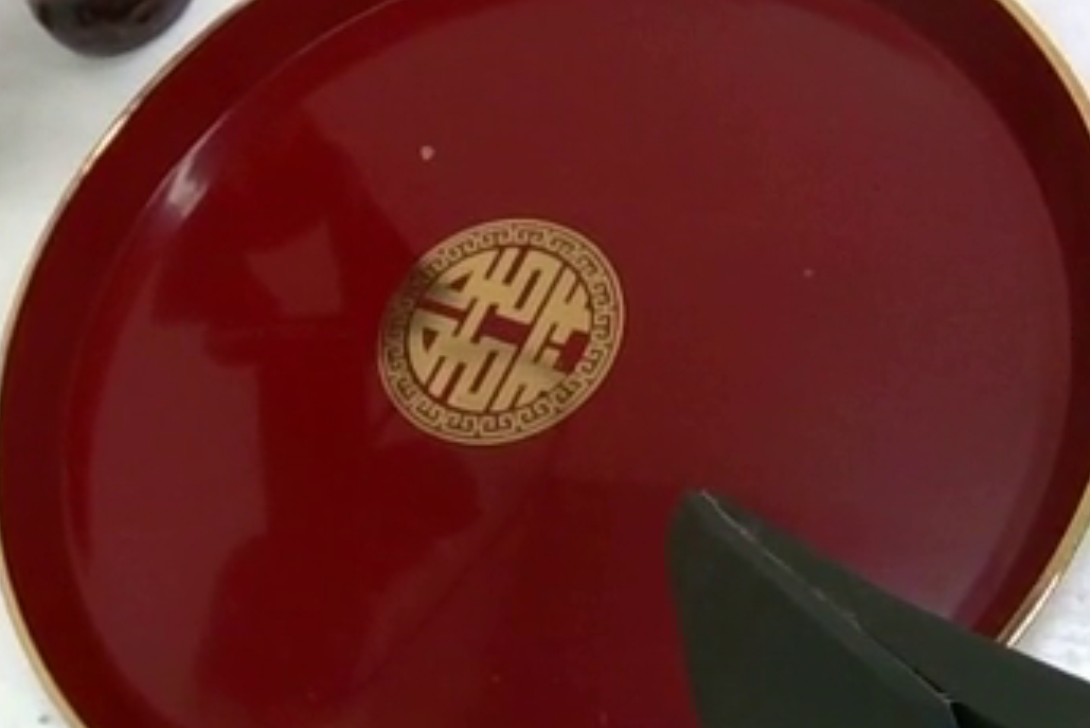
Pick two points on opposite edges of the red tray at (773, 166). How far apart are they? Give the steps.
Actual size ≈ 29.2 cm
Edge pixels: (71, 719), (1036, 26)
Size in pixels = √((1036 − 71)² + (719 − 26)²) = 1188 px
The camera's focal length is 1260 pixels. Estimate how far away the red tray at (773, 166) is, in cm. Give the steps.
Distance from the camera = focal length × actual size / size in pixels = 1260 × 29.2 / 1188 = 31.0 cm
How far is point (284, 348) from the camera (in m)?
0.370
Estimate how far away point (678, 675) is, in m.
0.281
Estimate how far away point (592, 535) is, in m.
0.306
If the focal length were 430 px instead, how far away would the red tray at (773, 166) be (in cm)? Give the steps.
Distance from the camera = focal length × actual size / size in pixels = 430 × 29.2 / 1188 = 10.6 cm
